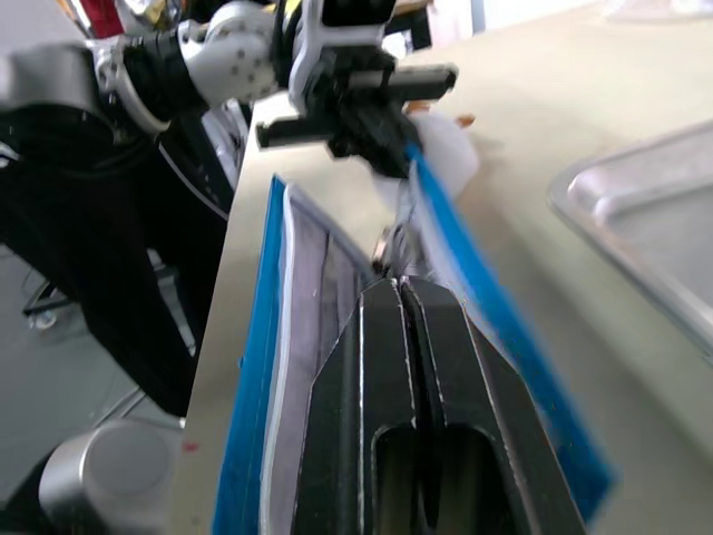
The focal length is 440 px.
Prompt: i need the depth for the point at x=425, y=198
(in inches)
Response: 7.2 in

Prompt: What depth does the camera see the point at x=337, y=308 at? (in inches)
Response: 7.1 in

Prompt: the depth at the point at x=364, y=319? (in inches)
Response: 2.8 in

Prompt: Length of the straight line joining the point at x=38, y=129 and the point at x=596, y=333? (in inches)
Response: 13.7 in

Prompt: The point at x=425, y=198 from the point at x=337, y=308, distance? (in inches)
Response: 2.3 in

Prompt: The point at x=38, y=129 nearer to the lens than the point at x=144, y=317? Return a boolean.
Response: true

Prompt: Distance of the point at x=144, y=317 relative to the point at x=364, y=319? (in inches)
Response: 34.7 in

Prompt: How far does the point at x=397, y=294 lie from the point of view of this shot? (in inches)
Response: 3.1 in

